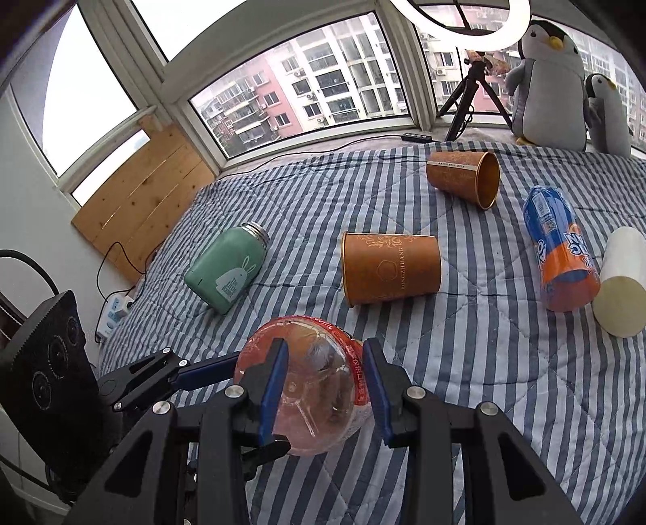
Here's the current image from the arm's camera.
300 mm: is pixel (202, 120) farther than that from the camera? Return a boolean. true
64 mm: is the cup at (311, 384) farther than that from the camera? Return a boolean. true
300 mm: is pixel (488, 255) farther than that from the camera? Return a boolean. false
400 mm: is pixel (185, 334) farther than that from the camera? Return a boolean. false
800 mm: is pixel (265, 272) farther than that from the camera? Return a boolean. false
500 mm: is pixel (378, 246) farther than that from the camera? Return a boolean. false
